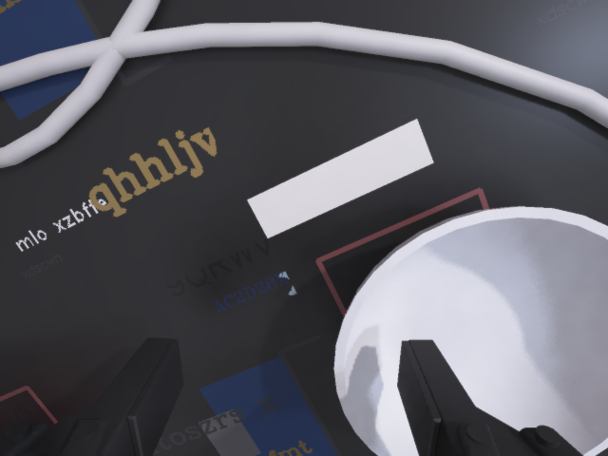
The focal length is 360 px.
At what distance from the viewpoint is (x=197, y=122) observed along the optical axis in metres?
0.12

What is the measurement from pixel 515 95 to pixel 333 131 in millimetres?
59

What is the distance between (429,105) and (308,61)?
4.2 centimetres

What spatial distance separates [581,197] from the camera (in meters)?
0.12

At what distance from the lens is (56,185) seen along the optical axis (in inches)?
5.05

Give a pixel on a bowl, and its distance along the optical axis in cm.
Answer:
[486, 324], 13.5 cm

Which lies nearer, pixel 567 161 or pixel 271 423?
pixel 567 161

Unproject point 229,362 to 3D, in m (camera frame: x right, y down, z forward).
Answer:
(-0.030, 0.055, 0.148)

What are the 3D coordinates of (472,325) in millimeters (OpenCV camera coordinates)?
(63, 36, 135)

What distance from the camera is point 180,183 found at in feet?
0.42

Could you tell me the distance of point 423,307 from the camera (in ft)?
0.44

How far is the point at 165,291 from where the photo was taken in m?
0.14

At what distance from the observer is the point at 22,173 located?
12.7cm

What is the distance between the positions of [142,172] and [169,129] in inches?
0.71

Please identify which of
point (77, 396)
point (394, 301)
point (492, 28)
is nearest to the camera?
point (492, 28)

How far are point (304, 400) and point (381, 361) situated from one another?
40 mm

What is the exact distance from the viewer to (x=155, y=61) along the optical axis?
0.12m

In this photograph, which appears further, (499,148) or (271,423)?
(271,423)
